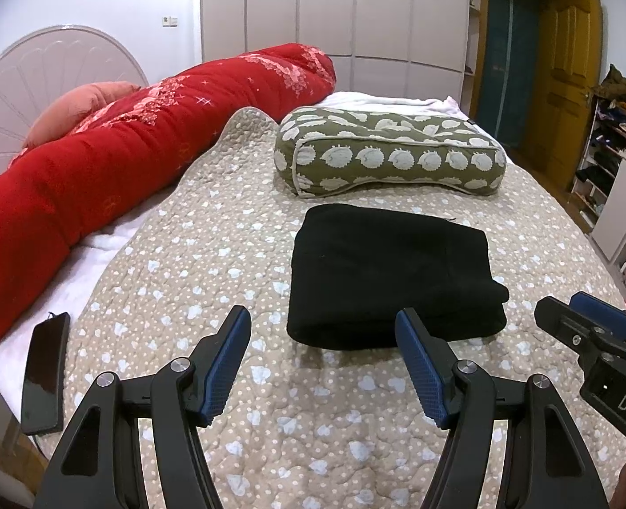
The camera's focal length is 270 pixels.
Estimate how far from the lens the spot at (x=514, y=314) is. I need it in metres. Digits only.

0.235

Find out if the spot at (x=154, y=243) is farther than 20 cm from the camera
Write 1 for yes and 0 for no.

1

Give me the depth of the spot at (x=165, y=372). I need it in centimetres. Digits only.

7.1

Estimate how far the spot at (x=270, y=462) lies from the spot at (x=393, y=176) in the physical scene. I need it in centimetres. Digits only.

40.1

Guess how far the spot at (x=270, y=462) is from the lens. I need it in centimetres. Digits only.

15.1

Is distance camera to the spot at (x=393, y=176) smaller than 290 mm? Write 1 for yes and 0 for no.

0

